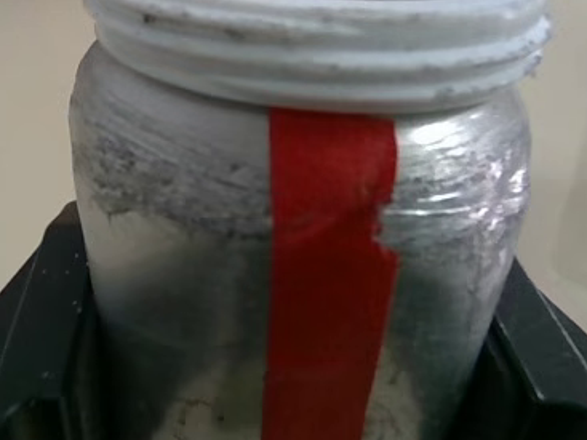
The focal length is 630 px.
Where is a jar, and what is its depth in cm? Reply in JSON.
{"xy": [301, 159], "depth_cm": 5.3}
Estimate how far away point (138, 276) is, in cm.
5.9
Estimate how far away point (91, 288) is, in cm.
6.9
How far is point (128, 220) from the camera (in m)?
0.058
